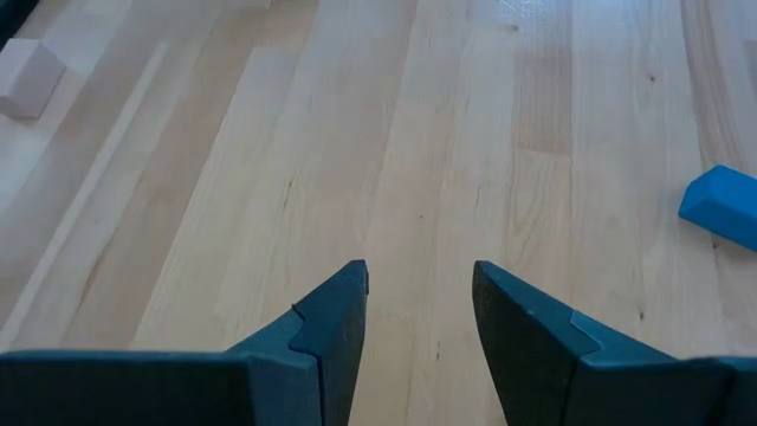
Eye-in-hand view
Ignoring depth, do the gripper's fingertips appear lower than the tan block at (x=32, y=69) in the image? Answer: Yes.
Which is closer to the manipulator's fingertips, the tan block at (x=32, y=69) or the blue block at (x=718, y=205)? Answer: Of the tan block at (x=32, y=69) and the blue block at (x=718, y=205), the one closer to the gripper's fingertips is the blue block.
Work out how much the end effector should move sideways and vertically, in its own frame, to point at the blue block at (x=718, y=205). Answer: The in-plane displacement from the gripper axis to the blue block at (x=718, y=205) amounts to 20.9 cm right and 2.2 cm down.
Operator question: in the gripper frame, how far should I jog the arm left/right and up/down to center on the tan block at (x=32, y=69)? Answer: To line the gripper up with the tan block at (x=32, y=69) in its own frame, it should move 31.1 cm left and 6.4 cm up.
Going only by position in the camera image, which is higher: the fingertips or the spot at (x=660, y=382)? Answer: The fingertips are higher in the camera image.
